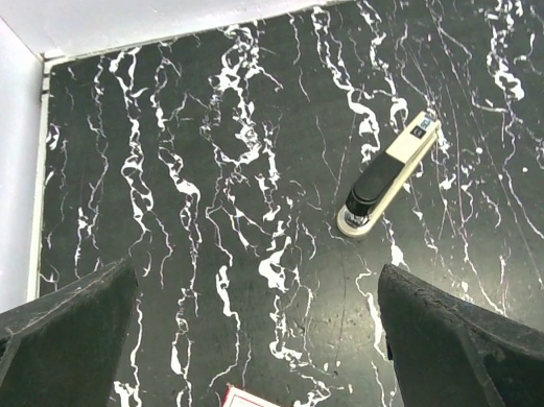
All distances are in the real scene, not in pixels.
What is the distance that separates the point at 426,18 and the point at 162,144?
0.37 m

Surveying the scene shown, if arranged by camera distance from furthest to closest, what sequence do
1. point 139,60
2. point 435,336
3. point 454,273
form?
1. point 139,60
2. point 454,273
3. point 435,336

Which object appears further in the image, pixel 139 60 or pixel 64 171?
pixel 139 60

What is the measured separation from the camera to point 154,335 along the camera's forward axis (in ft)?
1.32

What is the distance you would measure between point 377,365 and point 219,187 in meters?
0.25

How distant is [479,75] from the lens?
49.0cm

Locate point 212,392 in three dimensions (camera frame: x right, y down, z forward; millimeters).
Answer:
(-56, 179, 377)

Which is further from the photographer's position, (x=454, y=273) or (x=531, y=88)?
(x=531, y=88)

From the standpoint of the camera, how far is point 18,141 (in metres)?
0.51

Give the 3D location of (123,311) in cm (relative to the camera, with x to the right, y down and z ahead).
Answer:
(-5.0, 3.6, 13.4)

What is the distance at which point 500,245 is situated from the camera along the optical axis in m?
0.41

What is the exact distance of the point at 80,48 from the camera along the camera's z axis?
57.2 cm

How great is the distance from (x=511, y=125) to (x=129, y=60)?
479 mm

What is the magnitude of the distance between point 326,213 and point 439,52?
253 millimetres

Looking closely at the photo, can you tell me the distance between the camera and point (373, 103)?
488 mm

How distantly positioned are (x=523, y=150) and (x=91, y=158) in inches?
19.47

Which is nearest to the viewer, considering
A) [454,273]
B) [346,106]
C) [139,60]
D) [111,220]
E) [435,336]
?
[435,336]

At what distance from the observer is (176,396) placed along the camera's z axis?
37.9cm

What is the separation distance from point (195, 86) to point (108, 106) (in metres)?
0.12

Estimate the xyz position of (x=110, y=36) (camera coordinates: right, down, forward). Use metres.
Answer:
(-0.224, -0.232, 0.566)

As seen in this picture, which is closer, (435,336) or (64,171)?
(435,336)

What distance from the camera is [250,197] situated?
1.493 feet

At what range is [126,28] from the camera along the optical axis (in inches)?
22.15
